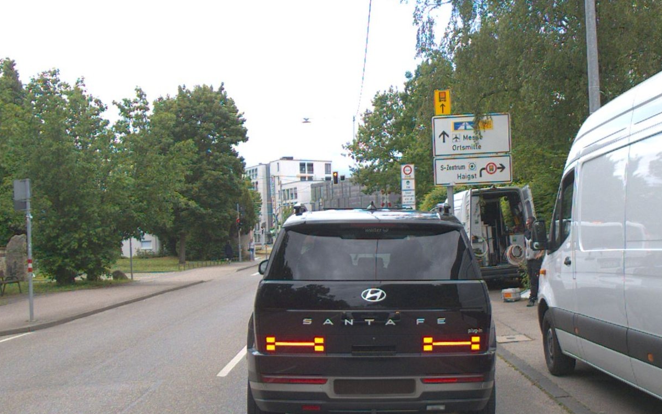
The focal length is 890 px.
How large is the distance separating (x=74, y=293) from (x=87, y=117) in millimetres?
7552

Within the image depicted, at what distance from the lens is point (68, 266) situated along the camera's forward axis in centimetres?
3246

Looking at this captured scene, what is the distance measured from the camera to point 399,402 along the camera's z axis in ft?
19.3

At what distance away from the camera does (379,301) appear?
5.93 m

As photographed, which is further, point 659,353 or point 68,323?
point 68,323

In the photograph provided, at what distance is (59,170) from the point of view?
1251 inches

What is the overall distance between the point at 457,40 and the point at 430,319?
65.6ft

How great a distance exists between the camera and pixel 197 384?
9.31 m

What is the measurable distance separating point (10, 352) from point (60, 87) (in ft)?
62.3

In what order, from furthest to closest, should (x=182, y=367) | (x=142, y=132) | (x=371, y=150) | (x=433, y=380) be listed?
(x=371, y=150)
(x=142, y=132)
(x=182, y=367)
(x=433, y=380)

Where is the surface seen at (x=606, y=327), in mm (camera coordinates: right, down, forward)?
(2339, 979, 7404)

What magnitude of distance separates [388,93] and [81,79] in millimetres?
33789

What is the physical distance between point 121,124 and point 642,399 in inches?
1084

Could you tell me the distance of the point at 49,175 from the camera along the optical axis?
32.1 meters

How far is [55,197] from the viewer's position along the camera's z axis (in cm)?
3267

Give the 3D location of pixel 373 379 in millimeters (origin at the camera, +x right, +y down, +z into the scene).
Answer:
(284, 1093, 5886)

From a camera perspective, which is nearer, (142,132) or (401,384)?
(401,384)

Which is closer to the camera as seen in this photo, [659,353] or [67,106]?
[659,353]

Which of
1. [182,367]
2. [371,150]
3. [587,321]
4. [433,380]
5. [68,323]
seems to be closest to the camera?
[433,380]

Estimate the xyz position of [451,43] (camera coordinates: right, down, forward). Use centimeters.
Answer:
(342, -439, 2504)

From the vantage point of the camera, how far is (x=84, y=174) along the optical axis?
32011mm

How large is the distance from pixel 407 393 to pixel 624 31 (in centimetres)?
1482

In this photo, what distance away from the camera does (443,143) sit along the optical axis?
22964 mm
